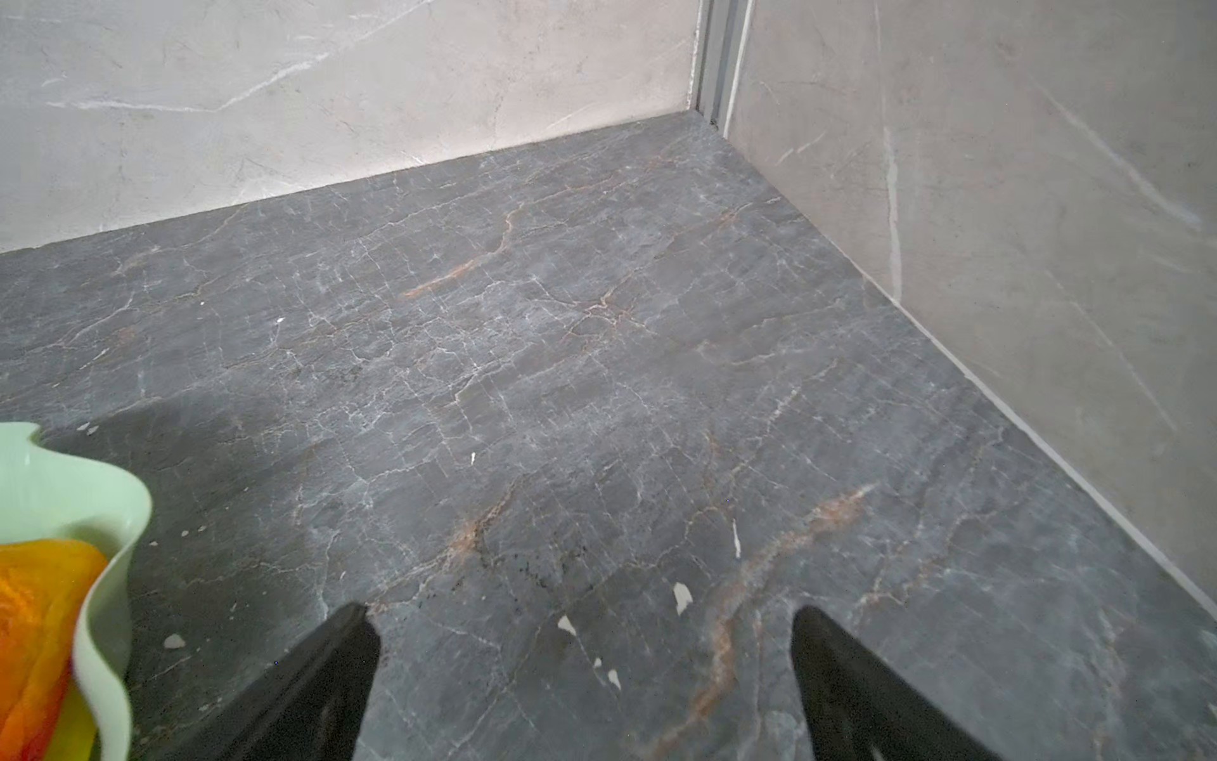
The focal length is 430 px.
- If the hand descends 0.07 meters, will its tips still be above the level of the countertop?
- yes
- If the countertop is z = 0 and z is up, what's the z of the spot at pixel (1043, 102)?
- The spot at pixel (1043, 102) is 0.088 meters above the countertop.
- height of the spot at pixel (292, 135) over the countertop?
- Measured up from the countertop, the spot at pixel (292, 135) is at 0.042 meters.
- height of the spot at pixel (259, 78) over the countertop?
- The spot at pixel (259, 78) is 0.080 meters above the countertop.
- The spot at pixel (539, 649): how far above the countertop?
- The spot at pixel (539, 649) is 0.000 meters above the countertop.
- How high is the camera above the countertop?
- The lens's height over the countertop is 0.189 meters.
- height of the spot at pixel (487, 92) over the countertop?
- Measured up from the countertop, the spot at pixel (487, 92) is at 0.048 meters.
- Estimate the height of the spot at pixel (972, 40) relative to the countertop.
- Measured up from the countertop, the spot at pixel (972, 40) is at 0.101 meters.
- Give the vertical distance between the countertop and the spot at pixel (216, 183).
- Measured up from the countertop, the spot at pixel (216, 183) is at 0.019 meters.
